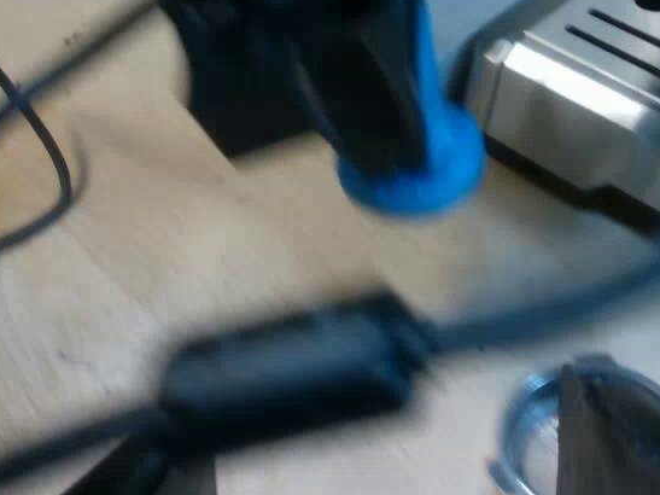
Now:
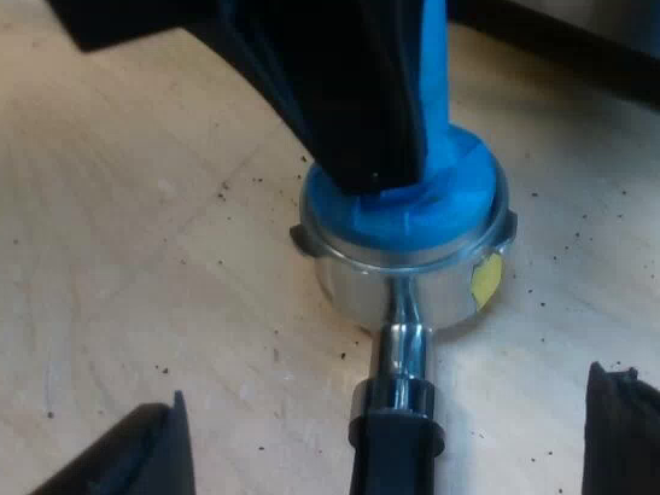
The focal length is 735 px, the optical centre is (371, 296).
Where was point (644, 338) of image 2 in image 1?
out of view
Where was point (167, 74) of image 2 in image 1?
[359, 246]
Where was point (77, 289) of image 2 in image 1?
[276, 461]
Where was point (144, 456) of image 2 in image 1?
on the gripper
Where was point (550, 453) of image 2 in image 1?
out of view
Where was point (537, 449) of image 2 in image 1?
out of view
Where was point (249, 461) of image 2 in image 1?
out of view
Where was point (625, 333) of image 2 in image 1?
out of view
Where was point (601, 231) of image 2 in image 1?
out of view
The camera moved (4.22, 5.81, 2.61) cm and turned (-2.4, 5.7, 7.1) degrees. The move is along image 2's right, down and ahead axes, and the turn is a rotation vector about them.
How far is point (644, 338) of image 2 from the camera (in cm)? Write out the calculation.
In image 1: out of view, so can't triangulate
Depth ≈ 22.2 cm
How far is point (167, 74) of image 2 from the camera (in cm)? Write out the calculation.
In image 1: (359, 246)
Lens distortion: small
With the camera's turn undone = (359, 246) rotated by (2.4, -5.7, -7.1) degrees = (277, 221)
Shift in y = 221 − 74 = 147 px
Pixels from centre = 221 − 296 = -75 px
Depth = (focal length × move down − pixels from centre × move ahead) / shift = (735 × 5.81 − (-75) × 2.61) / 147 = (4270.35 − (-195.75)) / 147 = 4466.1 / 147 = 30.4 cm
